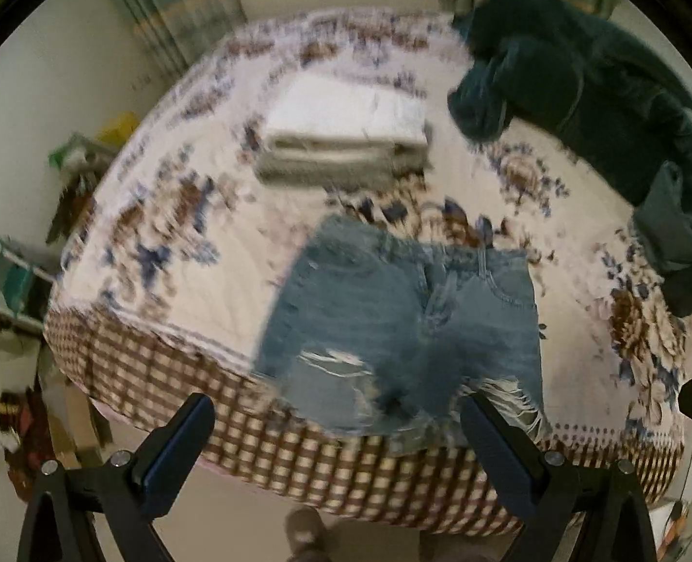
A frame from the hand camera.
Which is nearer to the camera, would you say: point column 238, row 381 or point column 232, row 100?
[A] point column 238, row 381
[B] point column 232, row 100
A
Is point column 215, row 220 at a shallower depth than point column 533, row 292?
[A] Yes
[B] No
B
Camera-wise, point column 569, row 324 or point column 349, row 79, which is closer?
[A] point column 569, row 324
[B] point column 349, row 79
A
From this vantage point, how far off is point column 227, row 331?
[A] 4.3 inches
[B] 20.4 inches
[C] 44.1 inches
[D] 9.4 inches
B
